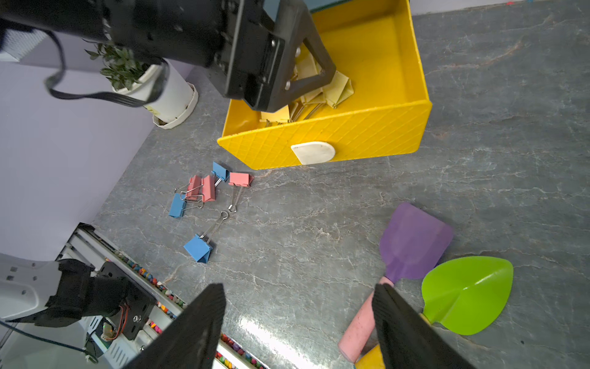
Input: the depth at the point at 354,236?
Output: ~0.327 metres
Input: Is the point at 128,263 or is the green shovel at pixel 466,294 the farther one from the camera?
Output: the point at 128,263
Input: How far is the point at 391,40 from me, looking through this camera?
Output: ~0.249 metres
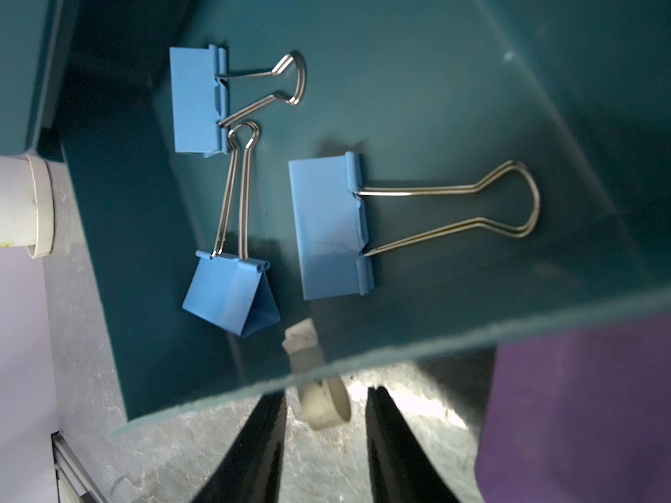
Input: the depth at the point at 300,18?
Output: ~0.113 metres
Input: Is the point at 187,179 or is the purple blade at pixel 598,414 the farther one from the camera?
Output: the point at 187,179
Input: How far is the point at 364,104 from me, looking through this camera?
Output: ~0.103 metres
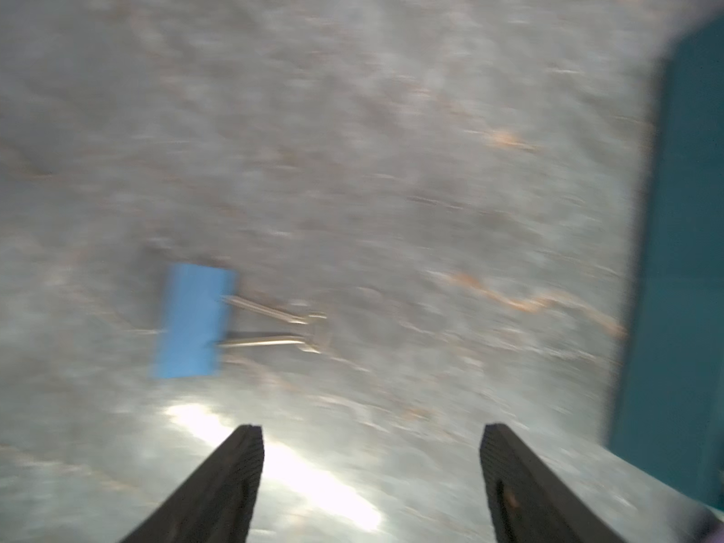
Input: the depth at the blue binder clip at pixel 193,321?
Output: ~0.152 metres
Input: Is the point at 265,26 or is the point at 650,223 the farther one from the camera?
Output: the point at 650,223
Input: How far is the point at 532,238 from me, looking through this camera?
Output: ~0.221 metres
